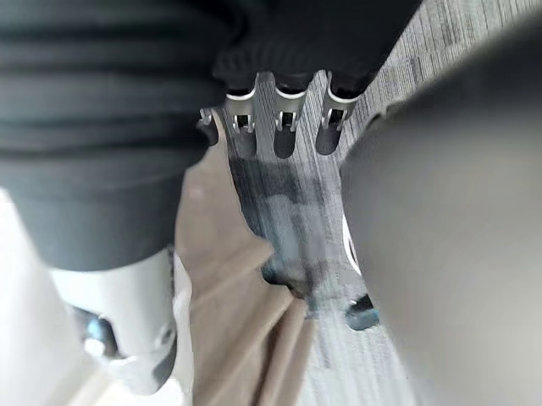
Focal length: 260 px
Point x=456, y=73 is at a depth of 78 millimetres.
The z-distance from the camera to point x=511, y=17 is 503 millimetres.
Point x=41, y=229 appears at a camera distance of 53 millimetres.
